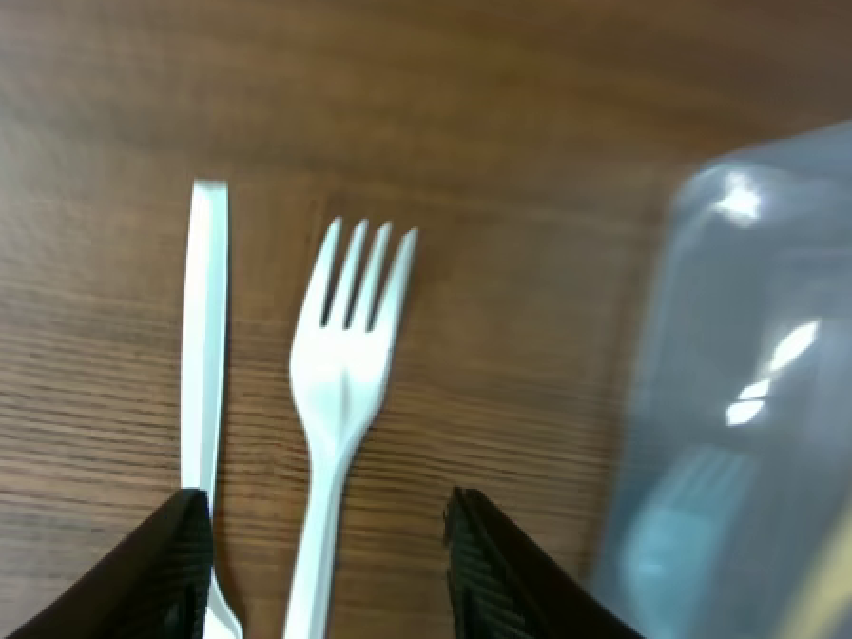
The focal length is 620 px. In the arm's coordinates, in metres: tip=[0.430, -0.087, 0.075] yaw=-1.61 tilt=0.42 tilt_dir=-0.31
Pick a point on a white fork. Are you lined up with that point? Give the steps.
White fork: at (341, 343)
Where the gripper would land: (299, 406)
Gap right in the picture: about 0.010 m
Gap up in the picture: about 0.017 m
Picture right, in the arm's axes = (cos(yaw), sin(yaw)) = (cos(-1.61), sin(-1.61)) = (-0.039, -0.999)
Picture up, in the arm's axes = (-sin(yaw), cos(yaw)) = (0.999, -0.039)
Move = gap right * picture right + gap up * picture up = 0.010 * (-0.039, -0.999) + 0.017 * (0.999, -0.039) = (0.017, -0.011) m
New position = tip + move = (0.430, -0.087) + (0.017, -0.011) = (0.447, -0.098) m
Length of the move = sqrt(0.017^2 + (-0.011)^2) = 0.02025 m
Lined up (within 0.02 m)? 0.02025 >= 0.02, so no
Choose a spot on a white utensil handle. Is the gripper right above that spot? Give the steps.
White utensil handle: at (328, 472)
Where the gripper would land: (299, 406)
Gap right in the picture: about 0.008 m
Gap up in the picture: about -0.020 m
Picture right, in the arm's axes = (cos(yaw), sin(yaw)) = (cos(-1.61), sin(-1.61)) = (-0.039, -0.999)
Picture up, in the arm's axes = (-sin(yaw), cos(yaw)) = (0.999, -0.039)
Move = gap right * picture right + gap up * picture up = 0.008 * (-0.039, -0.999) + (-0.020) * (0.999, -0.039) = (-0.020, -0.007) m
New position = tip + move = (0.430, -0.087) + (-0.020, -0.007) = (0.410, -0.094) m
Length of the move = sqrt((-0.020)^2 + (-0.007)^2) = 0.021 m
Lined up (within 0.02 m)? 0.021 >= 0.02, so no
